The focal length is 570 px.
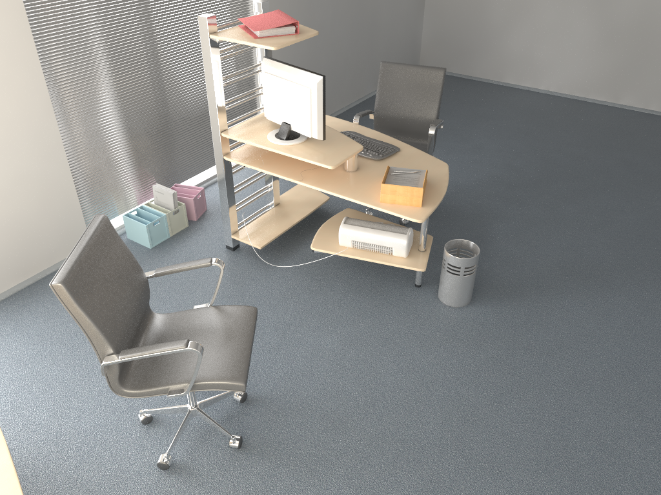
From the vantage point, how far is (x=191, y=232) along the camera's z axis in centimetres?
423

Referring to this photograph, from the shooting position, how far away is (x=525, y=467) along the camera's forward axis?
260 cm

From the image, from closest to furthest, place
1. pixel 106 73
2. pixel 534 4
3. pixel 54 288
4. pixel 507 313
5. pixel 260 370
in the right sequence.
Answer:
pixel 54 288
pixel 260 370
pixel 507 313
pixel 106 73
pixel 534 4

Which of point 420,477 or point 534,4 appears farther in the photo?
point 534,4

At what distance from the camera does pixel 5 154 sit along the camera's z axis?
3326 mm

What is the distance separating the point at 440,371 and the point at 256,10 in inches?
94.8

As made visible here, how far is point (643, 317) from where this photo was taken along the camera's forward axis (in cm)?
345

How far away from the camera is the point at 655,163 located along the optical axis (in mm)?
5206

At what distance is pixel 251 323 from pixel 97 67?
7.25 ft

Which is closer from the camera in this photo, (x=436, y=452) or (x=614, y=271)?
(x=436, y=452)

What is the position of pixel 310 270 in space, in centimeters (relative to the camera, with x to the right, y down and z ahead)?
(-14, 15, 384)

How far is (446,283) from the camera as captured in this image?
347 cm

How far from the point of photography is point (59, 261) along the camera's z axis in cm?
387

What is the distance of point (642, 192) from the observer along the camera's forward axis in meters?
4.75

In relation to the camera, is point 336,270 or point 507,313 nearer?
point 507,313

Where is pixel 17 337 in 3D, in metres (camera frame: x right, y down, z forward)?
(-1.80, 0.52, 3.30)

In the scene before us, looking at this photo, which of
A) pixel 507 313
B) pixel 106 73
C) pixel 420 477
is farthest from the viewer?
pixel 106 73

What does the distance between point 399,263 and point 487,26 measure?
4574 mm

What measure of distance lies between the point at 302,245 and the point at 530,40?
4.27 metres

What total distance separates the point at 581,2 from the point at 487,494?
5.57 meters

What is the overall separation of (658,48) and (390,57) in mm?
2825

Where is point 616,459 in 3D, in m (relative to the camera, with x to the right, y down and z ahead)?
(1.31, 0.98, 2.63)

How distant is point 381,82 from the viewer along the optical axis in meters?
4.25
